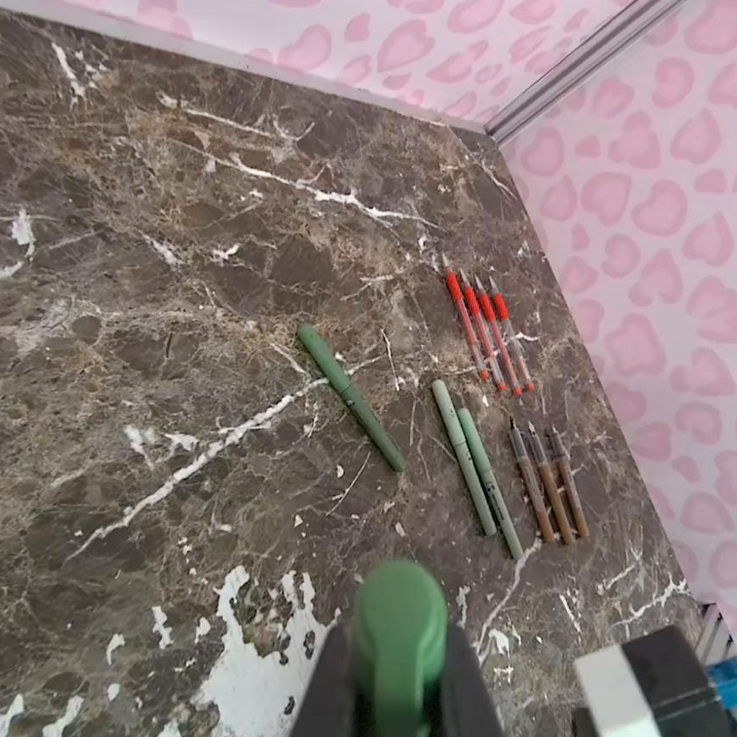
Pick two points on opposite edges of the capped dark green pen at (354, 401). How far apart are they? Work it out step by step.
Real span ≈ 13.7 cm
Opposite edges: (301, 325), (402, 471)
Span in the image = √((402 - 301)² + (471 - 325)²) = 178 px
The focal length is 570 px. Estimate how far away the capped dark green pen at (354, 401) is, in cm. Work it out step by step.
Depth = focal length × real span / span in the image = 570 × 13.7 / 178 = 43.9 cm
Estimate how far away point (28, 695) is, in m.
0.259
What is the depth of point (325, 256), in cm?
50.9
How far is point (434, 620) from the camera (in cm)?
7.6
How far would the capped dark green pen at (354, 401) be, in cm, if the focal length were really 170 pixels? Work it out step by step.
Depth = focal length × real span / span in the image = 170 × 13.7 / 178 = 13.1 cm
